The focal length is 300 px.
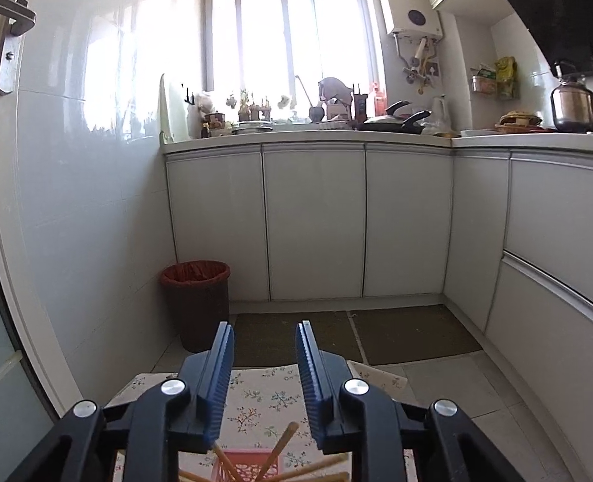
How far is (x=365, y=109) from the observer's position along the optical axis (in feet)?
5.044

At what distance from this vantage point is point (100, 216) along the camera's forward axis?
66.3 cm

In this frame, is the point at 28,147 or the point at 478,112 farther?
the point at 478,112

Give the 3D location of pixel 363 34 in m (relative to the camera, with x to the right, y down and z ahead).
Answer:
(0.467, -1.336, 1.544)

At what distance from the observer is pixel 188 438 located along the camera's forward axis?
5.9 centimetres

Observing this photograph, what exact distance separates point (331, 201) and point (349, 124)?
58.6 cm

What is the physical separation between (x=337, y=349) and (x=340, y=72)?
1541 mm

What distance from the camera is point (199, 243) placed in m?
1.182

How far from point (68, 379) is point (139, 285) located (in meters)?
0.536

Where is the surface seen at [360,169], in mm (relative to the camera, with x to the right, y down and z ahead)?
(251, -278, 1114)

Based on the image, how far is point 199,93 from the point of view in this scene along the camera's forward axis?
1.487 metres

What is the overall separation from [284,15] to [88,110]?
5.018 ft

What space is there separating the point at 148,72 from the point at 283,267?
0.965m

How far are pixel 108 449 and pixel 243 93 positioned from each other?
1802 millimetres

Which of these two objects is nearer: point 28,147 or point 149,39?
point 28,147

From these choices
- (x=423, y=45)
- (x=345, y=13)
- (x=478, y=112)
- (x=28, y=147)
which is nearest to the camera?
(x=28, y=147)

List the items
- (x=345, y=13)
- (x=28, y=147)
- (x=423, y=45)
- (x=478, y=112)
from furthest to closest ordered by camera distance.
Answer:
(x=345, y=13) → (x=423, y=45) → (x=478, y=112) → (x=28, y=147)

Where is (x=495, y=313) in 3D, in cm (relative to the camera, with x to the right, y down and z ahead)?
(70.0, 23.5, 83.7)

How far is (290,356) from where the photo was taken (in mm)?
995

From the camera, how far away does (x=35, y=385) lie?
0.919ft

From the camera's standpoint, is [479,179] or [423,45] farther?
[423,45]

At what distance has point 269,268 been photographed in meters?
1.215

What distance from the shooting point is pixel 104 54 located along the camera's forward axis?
0.591 meters
